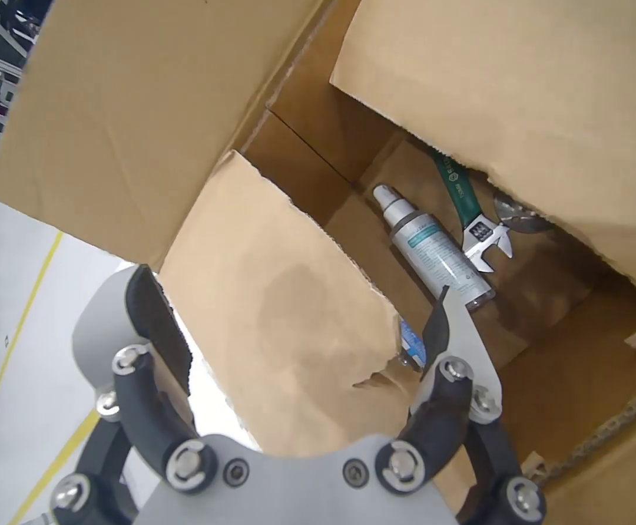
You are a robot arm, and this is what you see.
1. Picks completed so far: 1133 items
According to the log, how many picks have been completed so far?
1133 items
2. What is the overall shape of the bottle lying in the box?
Cylindrical, narrowing at the top
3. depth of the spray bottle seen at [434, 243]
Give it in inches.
9.7 inches
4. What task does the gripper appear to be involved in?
It appears to be reaching towards an open cardboard box to pick up or place items.
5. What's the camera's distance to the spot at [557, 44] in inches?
4.9 inches
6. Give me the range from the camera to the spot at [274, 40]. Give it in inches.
6.9 inches
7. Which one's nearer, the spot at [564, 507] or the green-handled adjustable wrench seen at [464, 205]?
the spot at [564, 507]
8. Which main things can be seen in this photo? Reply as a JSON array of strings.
["cardboard box", "bottle with a light-coloured cap", "green-handled adjustable wrench", "two-fingered gripper"]
